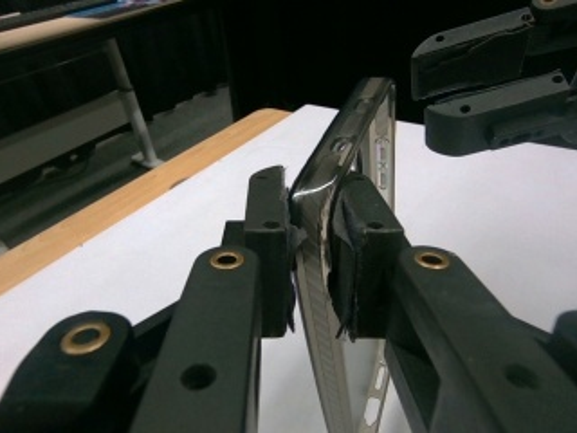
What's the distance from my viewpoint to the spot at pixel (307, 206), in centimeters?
9.2 cm
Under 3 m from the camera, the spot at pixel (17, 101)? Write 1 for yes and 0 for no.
1
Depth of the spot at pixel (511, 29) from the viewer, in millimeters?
148 mm
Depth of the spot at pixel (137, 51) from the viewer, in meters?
2.142 m
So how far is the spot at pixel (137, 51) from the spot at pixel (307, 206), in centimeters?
239.5 cm
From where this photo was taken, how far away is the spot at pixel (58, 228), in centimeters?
46.4 cm
